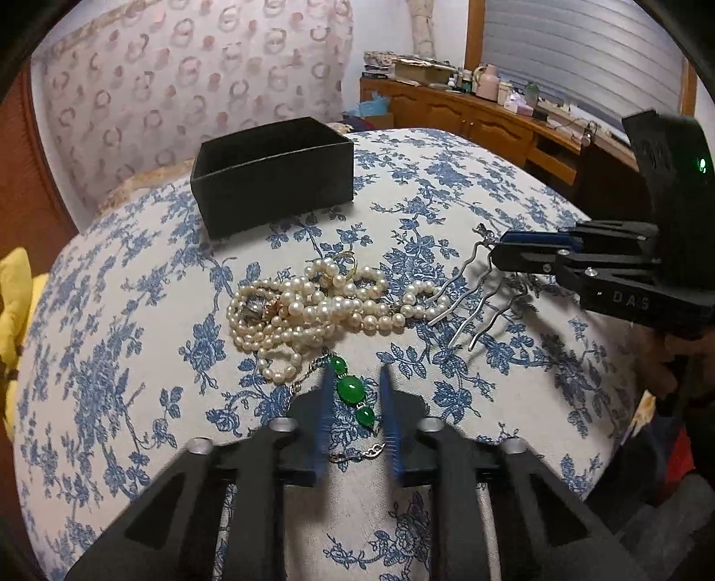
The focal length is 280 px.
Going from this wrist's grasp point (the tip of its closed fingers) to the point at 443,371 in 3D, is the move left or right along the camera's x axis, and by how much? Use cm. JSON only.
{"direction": "right", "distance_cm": 4.4}

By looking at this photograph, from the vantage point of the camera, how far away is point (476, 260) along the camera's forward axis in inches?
7.39

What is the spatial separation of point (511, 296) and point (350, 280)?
10.9 centimetres

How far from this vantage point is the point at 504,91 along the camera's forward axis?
3.425 ft

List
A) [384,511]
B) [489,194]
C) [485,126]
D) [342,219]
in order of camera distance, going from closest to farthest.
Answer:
[384,511] < [342,219] < [489,194] < [485,126]

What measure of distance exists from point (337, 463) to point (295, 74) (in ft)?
7.359

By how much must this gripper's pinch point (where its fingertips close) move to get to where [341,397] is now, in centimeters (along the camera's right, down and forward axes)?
(-0.7, 0.9, -0.7)

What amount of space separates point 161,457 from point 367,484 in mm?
103

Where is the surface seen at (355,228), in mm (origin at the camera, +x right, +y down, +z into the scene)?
(-1, -59, 208)

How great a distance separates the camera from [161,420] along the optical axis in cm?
10.9

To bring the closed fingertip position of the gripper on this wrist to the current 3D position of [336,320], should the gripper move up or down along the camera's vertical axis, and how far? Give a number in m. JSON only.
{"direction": "up", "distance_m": 0.027}

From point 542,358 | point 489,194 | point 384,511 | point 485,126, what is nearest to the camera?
point 384,511

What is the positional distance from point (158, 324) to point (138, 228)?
0.168 metres

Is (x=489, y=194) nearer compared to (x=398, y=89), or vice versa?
(x=489, y=194)

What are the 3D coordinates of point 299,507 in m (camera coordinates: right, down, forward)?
(-0.024, 0.085, 0.091)

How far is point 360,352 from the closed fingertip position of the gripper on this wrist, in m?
0.014

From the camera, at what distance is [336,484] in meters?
0.098

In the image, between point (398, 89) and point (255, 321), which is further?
point (398, 89)

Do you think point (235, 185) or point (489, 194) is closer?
point (235, 185)

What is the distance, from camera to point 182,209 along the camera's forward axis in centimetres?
24.1

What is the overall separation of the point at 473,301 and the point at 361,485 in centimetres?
12.4

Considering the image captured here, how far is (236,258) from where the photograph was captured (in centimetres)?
18.6

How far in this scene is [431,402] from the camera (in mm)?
122

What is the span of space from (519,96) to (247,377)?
167.7 centimetres

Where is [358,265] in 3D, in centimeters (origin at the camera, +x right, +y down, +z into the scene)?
(0.1, -2.5, 18.1)

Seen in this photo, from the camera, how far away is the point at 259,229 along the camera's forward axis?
0.685 feet

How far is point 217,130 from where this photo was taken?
1.499 m
